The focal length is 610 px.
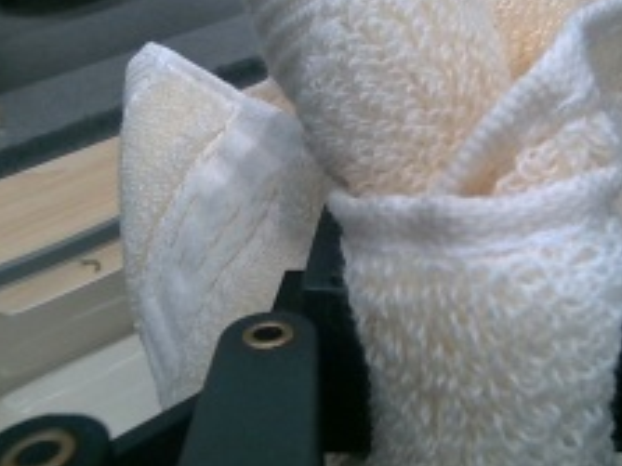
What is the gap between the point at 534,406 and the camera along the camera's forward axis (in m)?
0.070

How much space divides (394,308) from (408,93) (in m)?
0.028

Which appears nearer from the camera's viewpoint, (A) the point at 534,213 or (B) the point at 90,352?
(A) the point at 534,213

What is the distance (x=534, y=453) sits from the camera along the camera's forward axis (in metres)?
0.071

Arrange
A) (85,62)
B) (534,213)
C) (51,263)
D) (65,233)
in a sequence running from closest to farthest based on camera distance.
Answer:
(534,213) → (51,263) → (65,233) → (85,62)

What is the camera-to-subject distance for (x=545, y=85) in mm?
73

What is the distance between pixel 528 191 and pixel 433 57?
0.84 inches

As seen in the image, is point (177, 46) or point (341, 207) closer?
point (341, 207)

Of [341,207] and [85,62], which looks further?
[85,62]

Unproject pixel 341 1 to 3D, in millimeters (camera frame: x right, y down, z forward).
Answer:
(4, -29, 75)

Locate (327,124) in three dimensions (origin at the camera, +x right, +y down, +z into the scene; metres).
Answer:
(0.002, -0.014, 0.080)

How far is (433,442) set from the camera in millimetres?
75

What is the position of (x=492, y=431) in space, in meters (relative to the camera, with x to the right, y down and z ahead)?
(0.022, 0.024, 0.072)

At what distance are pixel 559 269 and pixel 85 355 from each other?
0.362 metres

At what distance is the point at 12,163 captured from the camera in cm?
140.3

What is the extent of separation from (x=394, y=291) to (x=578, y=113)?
3.3 centimetres

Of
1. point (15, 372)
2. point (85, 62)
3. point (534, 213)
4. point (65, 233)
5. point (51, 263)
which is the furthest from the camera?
point (85, 62)

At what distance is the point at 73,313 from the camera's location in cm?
36.2

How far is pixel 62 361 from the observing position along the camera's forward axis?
380 mm

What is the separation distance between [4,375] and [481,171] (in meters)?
0.358

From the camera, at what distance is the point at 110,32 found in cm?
171.0

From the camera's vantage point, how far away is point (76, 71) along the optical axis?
1.610m
